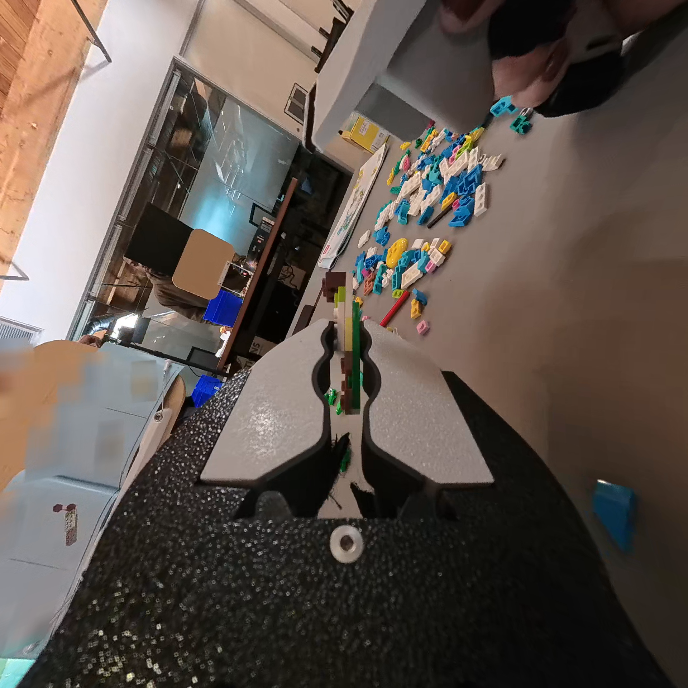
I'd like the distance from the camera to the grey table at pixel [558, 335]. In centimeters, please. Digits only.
11.9
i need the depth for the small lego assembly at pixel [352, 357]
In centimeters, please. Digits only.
12.1
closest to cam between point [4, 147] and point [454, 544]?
point [454, 544]
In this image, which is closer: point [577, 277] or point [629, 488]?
point [629, 488]
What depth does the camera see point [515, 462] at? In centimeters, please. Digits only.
6.8
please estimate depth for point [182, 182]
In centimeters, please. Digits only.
341.4
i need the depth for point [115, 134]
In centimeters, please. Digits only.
307.5
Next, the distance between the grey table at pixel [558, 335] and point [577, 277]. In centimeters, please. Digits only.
2.6
